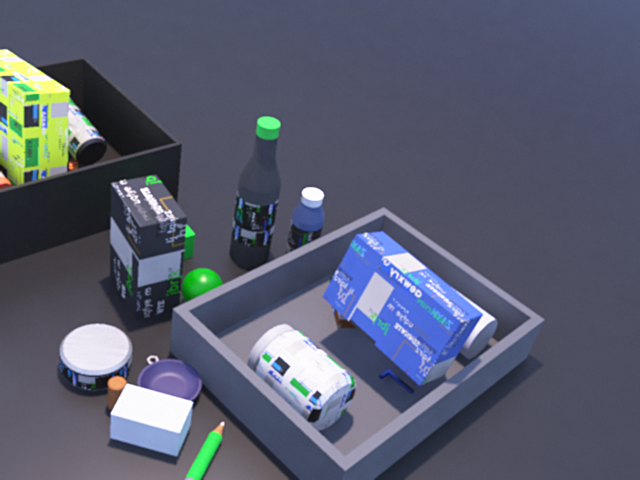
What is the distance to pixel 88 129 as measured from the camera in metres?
1.263

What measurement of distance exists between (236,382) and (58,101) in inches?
18.75

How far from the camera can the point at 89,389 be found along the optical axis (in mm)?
977

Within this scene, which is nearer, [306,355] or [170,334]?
[306,355]

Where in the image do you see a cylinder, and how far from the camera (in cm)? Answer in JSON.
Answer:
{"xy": [115, 390], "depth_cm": 94.1}

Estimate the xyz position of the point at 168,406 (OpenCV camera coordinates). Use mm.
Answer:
(-172, 189, 929)

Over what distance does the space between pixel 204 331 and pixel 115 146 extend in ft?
1.706

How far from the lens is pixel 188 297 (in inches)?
43.03

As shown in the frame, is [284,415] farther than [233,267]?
No

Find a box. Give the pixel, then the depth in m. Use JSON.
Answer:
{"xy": [31, 122], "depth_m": 1.115}

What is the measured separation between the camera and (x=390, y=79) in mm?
1786

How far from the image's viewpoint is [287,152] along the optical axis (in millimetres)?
1479

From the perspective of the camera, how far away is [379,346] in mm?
1022

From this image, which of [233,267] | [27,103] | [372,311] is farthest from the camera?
[233,267]

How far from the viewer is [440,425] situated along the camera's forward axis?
1.030 m

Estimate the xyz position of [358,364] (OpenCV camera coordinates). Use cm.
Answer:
(5.1, 16.6, 108.8)

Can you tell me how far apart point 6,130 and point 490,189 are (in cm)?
83.3

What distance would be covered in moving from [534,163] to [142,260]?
881 millimetres

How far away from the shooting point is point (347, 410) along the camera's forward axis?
1023mm
